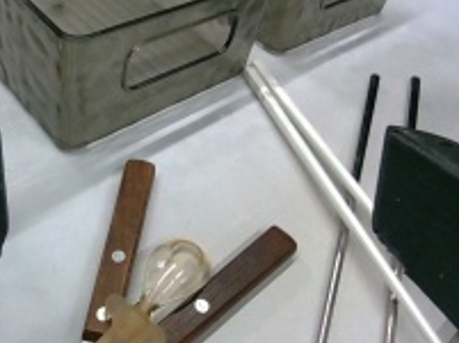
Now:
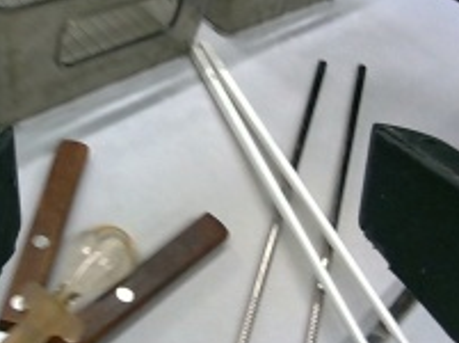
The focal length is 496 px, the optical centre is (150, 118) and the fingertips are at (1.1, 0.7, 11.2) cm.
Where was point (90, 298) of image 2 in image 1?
[168, 309]
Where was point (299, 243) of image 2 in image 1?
[368, 253]
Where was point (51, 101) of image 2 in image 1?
[117, 124]
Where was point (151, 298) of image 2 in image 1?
[226, 309]
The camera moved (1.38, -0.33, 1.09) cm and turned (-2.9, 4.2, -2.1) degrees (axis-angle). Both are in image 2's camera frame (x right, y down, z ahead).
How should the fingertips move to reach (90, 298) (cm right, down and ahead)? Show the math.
In image 1: (168, 309)
Lens distortion: small
Without the rotation = (168, 309) rotated by (2.9, -4.2, 2.1) degrees = (125, 281)
Parallax in x = 125 − 90 = 35 px
Pixels from centre = 125 − 150 = -25 px
Depth = (focal length × move right − pixels from centre × move ahead) ÷ parallax = (496 × 1.38 − (-25) × 1.09) ÷ 35 = (684.48 − (-27.25)) ÷ 35 = 711.73 ÷ 35 = 20.3 cm
Right of the camera = (x − centre x) × depth ÷ focal length = (90 − 150) × 20.3 ÷ 496 = -2.5 cm
Down from the camera = (y − centre y) × depth ÷ focal length = (298 − 118) × 20.3 ÷ 496 = 7.4 cm
Offset = (right, down, depth) − fingertips = (-2.5, 7.4, 20.3) − (1.1, 0.7, 11.2) = (-3.6, 6.7, 9.1) cm
Would the fingertips close on that exact spot? no
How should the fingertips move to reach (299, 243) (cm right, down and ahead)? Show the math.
In image 1: (368, 253)
Lens distortion: small
Without the rotation = (368, 253) rotated by (2.9, -4.2, 2.1) degrees = (319, 230)
Parallax in x = 319 − 299 = 20 px
Pixels from centre = 319 − 150 = 169 px
Depth = (focal length × move right − pixels from centre × move ahead) ÷ parallax = (496 × 1.38 − 169 × 1.09) ÷ 20 = (684.48 − 184.21) ÷ 20 = 500.27 ÷ 20 = 25.0 cm
Right of the camera = (x − centre x) × depth ÷ focal length = (299 − 150) × 25.0 ÷ 496 = 7.5 cm
Down from the camera = (y − centre y) × depth ÷ focal length = (243 − 118) × 25.0 ÷ 496 = 6.3 cm
Offset = (right, down, depth) − fingertips = (7.5, 6.3, 25.0) − (1.1, 0.7, 11.2) = (6.4, 5.6, 13.8) cm
Would the fingertips close on that exact spot? no
